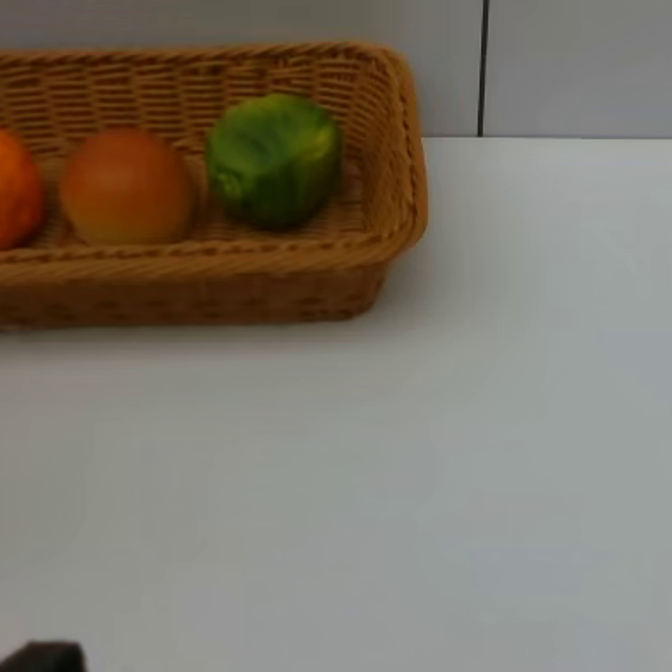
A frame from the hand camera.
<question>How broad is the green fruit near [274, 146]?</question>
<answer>0.066 m</answer>
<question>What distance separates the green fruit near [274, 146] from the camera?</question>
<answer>0.515 m</answer>
